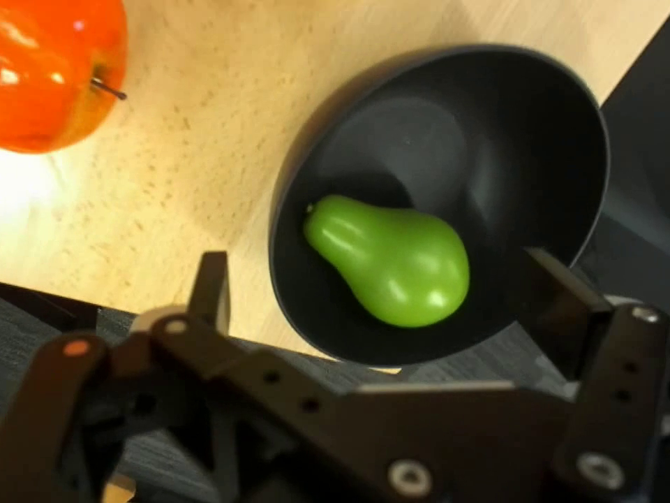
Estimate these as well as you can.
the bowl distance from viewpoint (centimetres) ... 27
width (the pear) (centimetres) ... 8
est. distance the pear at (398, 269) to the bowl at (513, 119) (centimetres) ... 10
